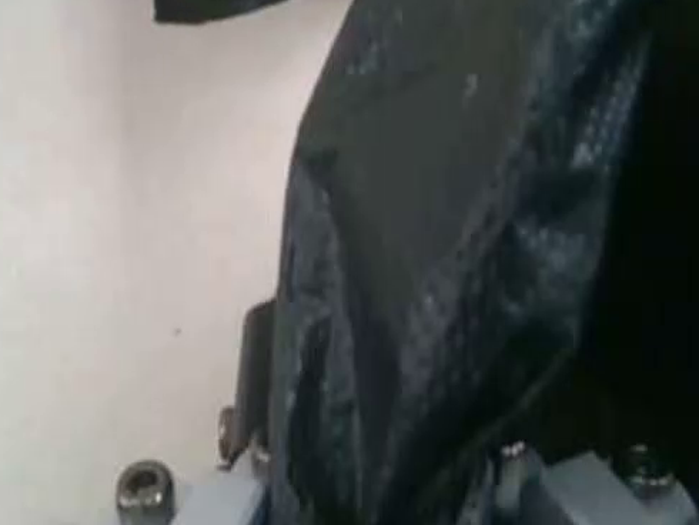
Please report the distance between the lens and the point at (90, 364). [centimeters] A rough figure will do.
In camera coordinates, the point at (90, 364) has a depth of 43 cm.
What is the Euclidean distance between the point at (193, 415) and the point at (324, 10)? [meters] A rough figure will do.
distance from the point at (193, 415) to the point at (324, 10) is roughly 0.22 m
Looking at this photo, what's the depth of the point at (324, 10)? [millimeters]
The distance between the lens and the point at (324, 10) is 384 mm.
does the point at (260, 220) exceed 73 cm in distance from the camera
No
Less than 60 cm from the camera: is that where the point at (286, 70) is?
Yes
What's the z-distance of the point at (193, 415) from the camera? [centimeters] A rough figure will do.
The distance between the lens and the point at (193, 415) is 47 cm.
